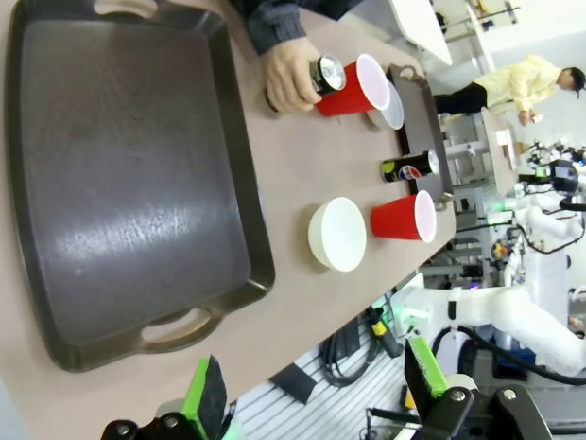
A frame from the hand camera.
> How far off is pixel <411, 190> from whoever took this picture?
87.6 cm
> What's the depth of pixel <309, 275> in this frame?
54.9 cm
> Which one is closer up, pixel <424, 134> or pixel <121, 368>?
pixel <121, 368>
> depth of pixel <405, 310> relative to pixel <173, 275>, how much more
72.2 cm
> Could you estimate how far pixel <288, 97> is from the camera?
47.7 cm
